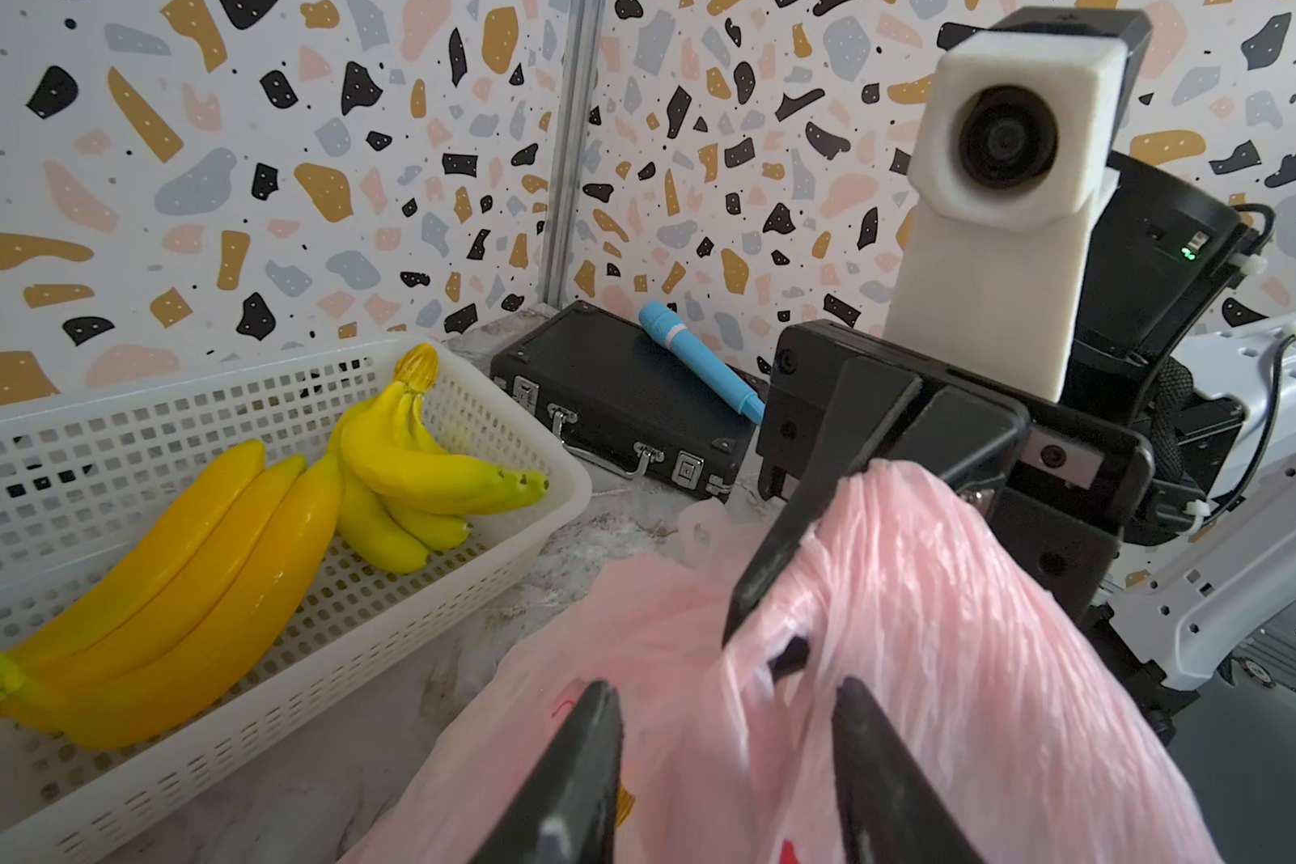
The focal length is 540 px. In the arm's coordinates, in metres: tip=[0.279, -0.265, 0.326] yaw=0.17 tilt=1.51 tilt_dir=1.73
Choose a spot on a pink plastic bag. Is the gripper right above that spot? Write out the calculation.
Pink plastic bag: pixel (912, 606)
Spot straight below the gripper: (729, 706)
Error right in the image ≈ 0.024 m
Error up in the image ≈ 0.006 m
Image right, in the arm's axes = (cos(yaw), sin(yaw)) = (cos(0.17), sin(0.17)) = (0.986, 0.169)
Image up, in the arm's axes = (-sin(yaw), cos(yaw)) = (-0.169, 0.986)
Move = error right · image right + error up · image up = 0.024 · (0.986, 0.169) + 0.006 · (-0.169, 0.986) = (0.023, 0.010) m
New position = tip + move = (0.279, -0.265) + (0.023, 0.010) = (0.302, -0.255) m
Length of the move = √(0.023² + 0.010²) = 0.025 m
Lined up (within 0.02 m)? 0.025 ≥ 0.02, so no
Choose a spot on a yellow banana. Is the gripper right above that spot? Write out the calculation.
Yellow banana: pixel (109, 713)
Spot straight below the gripper: (729, 706)
Error right in the image ≈ -0.248 m
Error up in the image ≈ 0.099 m
Image right, in the arm's axes = (cos(yaw), sin(yaw)) = (cos(0.17), sin(0.17)) = (0.986, 0.169)
Image up, in the arm's axes = (-sin(yaw), cos(yaw)) = (-0.169, 0.986)
Move = error right · image right + error up · image up = -0.248 · (0.986, 0.169) + 0.099 · (-0.169, 0.986) = (-0.261, 0.056) m
New position = tip + move = (0.279, -0.265) + (-0.261, 0.056) = (0.018, -0.209) m
Length of the move = √((-0.261)² + 0.056²) = 0.267 m
Lined up (within 0.02 m)? 0.267 ≥ 0.02, so no
